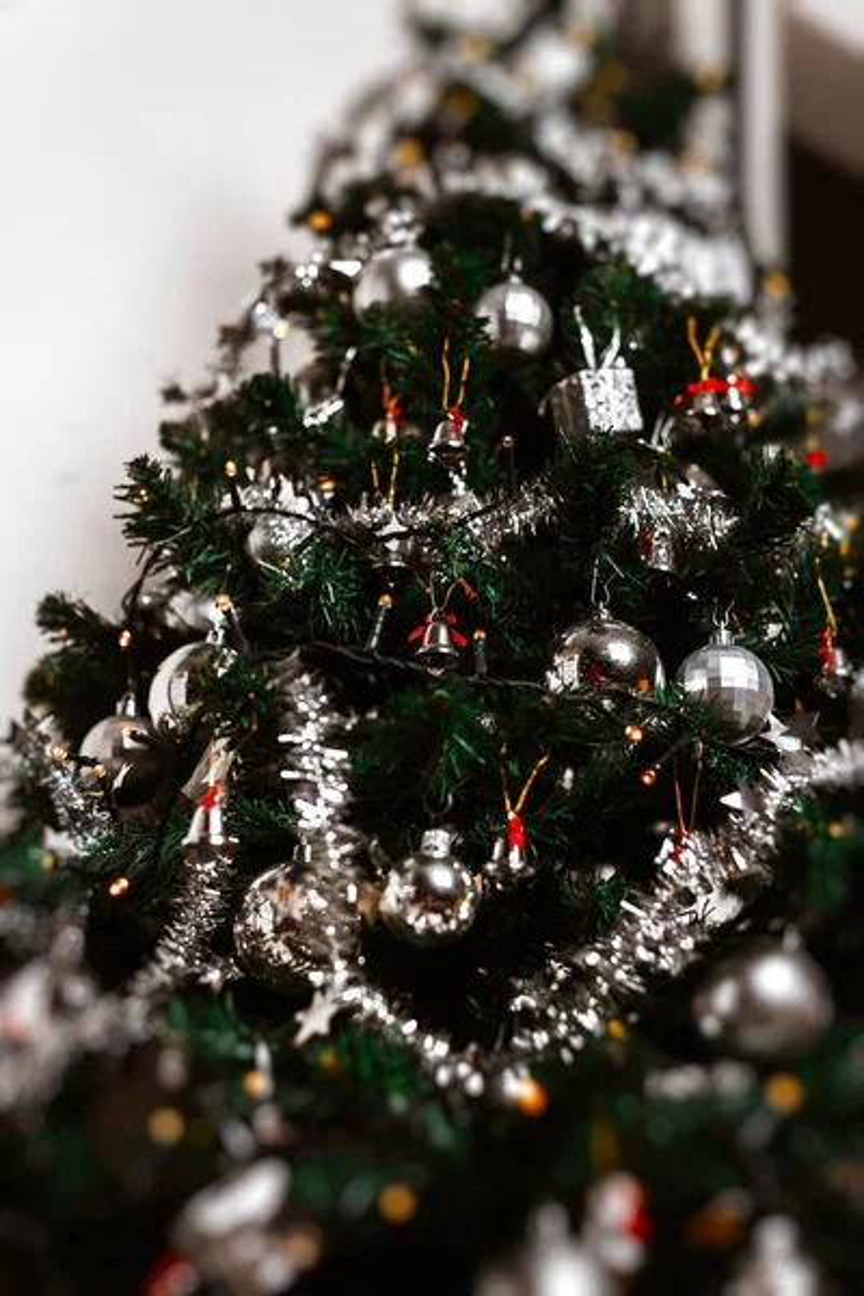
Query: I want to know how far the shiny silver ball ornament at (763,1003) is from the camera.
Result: around 612 millimeters
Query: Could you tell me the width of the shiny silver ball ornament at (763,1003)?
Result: around 54 millimeters
